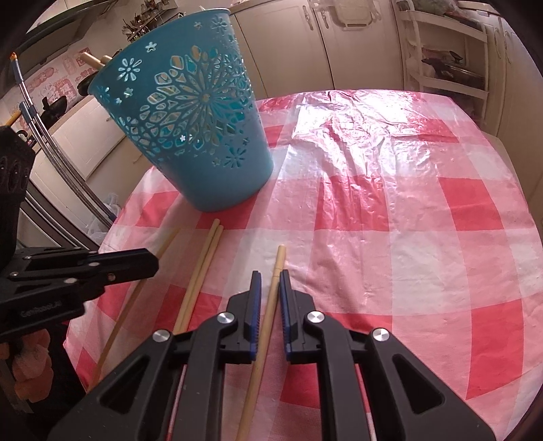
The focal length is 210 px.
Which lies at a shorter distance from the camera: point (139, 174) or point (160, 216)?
Should be point (160, 216).
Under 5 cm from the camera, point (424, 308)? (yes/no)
no
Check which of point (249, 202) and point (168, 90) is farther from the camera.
Probably point (249, 202).
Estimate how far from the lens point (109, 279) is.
9.7 cm, roughly.
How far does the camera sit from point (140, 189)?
The camera is 27.0 cm from point (140, 189).
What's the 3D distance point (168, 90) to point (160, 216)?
It comes to 15.6 cm.
